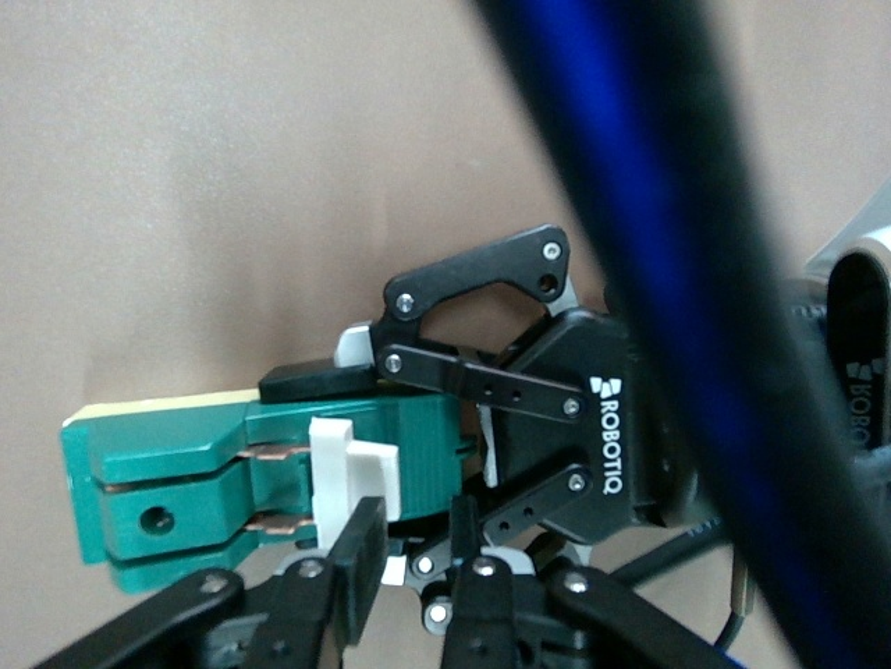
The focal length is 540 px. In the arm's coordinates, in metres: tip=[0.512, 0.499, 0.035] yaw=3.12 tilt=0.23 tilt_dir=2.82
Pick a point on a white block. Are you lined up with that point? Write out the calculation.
White block: pixel (347, 480)
Where the gripper would land: (405, 508)
Offset right in the picture ≈ -0.019 m
Offset up in the picture ≈ 0.017 m
Picture right, in the arm's axes = (cos(yaw), sin(yaw)) = (cos(3.12), sin(3.12)) = (-1.000, 0.022)
Picture up, in the arm's axes = (-sin(yaw), cos(yaw)) = (-0.022, -1.000)
Move = offset right × picture right + offset up × picture up = -0.019 × (-1.000, 0.022) + 0.017 × (-0.022, -1.000) = (0.019, -0.017) m
New position = tip + move = (0.512, 0.499) + (0.019, -0.017) = (0.531, 0.482) m
Distance to move = √(0.019² + (-0.017)²) = 0.025 m
Lined up (within 0.02 m)? 0.025 ≥ 0.02, so no
